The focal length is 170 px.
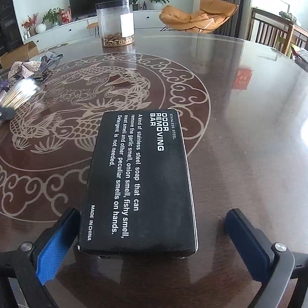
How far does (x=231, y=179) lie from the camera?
133 millimetres

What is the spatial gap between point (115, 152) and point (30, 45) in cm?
305.3

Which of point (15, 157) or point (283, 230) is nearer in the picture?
point (283, 230)

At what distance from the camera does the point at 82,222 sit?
0.08 meters

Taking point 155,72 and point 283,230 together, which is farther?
point 155,72

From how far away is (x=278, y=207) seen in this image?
0.12m

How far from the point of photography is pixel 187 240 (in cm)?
7.7

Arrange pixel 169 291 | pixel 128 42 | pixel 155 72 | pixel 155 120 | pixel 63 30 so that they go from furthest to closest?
pixel 63 30 → pixel 128 42 → pixel 155 72 → pixel 155 120 → pixel 169 291

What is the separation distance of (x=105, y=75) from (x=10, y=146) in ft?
0.57

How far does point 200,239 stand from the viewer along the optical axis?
4.12 inches

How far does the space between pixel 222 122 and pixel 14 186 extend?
0.23 m

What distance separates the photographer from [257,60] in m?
0.33

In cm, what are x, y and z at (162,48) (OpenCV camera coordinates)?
(1.9, -22.5, 31.9)

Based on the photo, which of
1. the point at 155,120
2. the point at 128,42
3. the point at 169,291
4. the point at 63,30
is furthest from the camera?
the point at 63,30

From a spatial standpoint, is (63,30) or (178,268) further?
(63,30)

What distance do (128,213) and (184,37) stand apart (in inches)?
18.93

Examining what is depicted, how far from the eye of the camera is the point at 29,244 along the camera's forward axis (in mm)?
62

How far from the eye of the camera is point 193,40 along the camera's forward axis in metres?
0.38

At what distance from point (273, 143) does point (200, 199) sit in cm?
11.6

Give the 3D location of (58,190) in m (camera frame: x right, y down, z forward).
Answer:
(-0.081, 0.030, 0.127)

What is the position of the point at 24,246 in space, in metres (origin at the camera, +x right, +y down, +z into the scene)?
(-0.066, 0.046, 0.059)

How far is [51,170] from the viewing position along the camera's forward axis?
0.14 metres

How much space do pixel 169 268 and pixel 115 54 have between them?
36.3cm
